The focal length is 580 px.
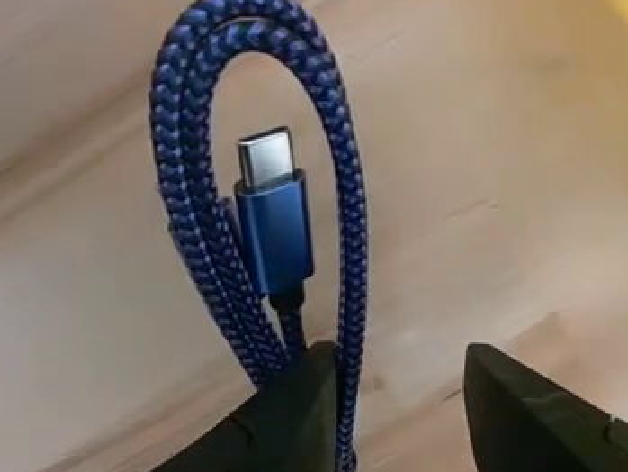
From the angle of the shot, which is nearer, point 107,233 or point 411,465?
point 107,233

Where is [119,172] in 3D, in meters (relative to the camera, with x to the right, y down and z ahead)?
(-0.036, -0.012, 0.112)

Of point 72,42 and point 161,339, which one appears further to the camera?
point 161,339

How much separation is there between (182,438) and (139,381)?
20 millimetres

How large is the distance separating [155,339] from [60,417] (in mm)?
27

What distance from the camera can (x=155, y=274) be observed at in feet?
0.396

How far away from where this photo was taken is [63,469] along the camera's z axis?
5.20 inches

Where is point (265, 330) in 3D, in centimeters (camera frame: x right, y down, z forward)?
(-0.8, 1.5, 9.4)

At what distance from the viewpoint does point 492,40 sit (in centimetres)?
12.0

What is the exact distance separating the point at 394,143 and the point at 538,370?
8.2 centimetres

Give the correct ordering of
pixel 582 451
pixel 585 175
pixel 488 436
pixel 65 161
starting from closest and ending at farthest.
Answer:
pixel 582 451, pixel 488 436, pixel 65 161, pixel 585 175

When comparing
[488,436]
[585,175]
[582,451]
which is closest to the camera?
[582,451]

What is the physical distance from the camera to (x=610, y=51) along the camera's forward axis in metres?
0.128

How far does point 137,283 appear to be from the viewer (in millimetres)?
121

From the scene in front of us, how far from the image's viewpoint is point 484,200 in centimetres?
13.4

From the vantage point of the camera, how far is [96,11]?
10.1 cm

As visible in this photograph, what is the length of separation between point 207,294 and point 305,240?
1.7cm

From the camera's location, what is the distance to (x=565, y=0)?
121 millimetres

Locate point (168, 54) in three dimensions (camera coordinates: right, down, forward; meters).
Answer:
(-0.019, -0.023, 0.077)

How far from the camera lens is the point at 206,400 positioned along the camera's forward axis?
0.135 metres

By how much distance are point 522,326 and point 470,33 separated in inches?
3.04

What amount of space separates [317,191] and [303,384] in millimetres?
49
